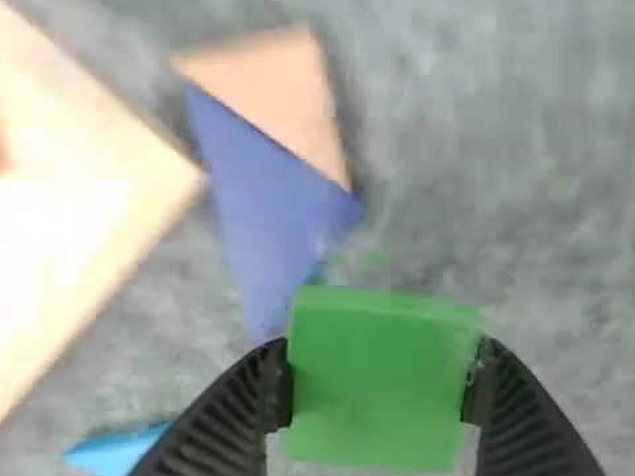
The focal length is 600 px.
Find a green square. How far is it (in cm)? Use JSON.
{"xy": [376, 376], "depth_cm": 12.3}
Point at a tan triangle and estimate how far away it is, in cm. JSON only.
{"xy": [274, 87], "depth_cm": 14.7}
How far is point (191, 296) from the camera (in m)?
0.167
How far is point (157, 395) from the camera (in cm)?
17.6
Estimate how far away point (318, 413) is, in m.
0.127
